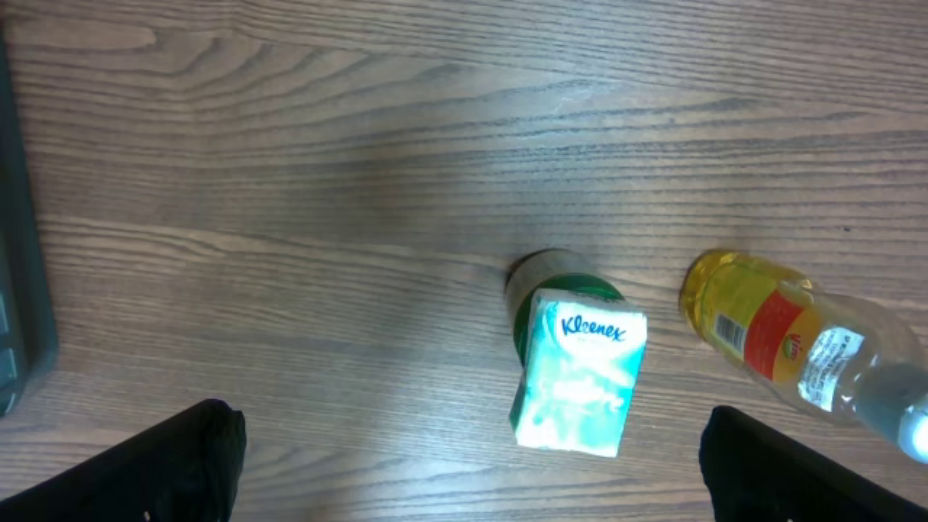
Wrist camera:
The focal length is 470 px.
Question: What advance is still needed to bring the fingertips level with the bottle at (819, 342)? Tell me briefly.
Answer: 0.102 meters forward.

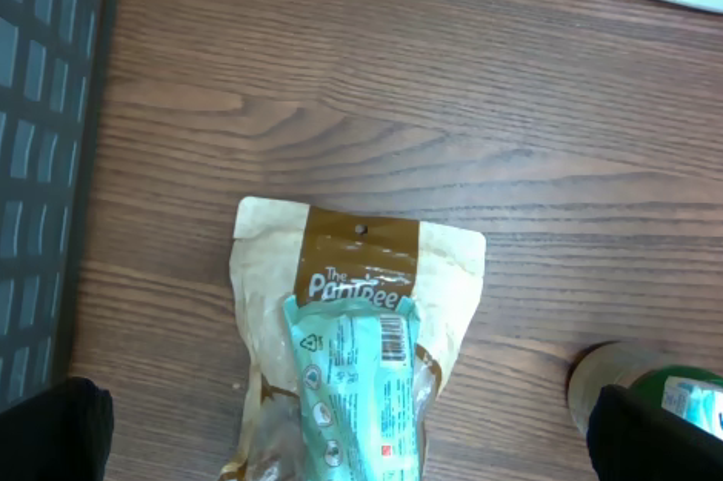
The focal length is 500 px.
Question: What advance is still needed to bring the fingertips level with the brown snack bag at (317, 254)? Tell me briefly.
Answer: 0.186 meters forward.

